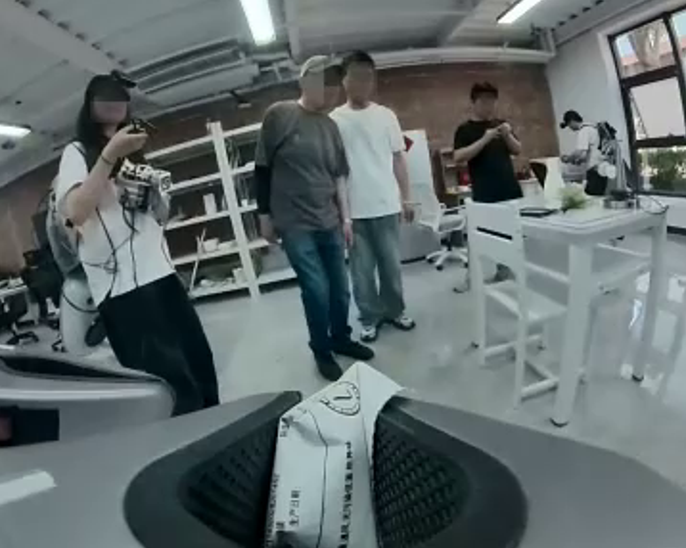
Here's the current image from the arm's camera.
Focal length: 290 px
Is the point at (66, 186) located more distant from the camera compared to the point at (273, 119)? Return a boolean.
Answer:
False
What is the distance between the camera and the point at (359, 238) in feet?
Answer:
6
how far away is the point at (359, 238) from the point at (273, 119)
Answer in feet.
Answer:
3
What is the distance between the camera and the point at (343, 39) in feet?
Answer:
9
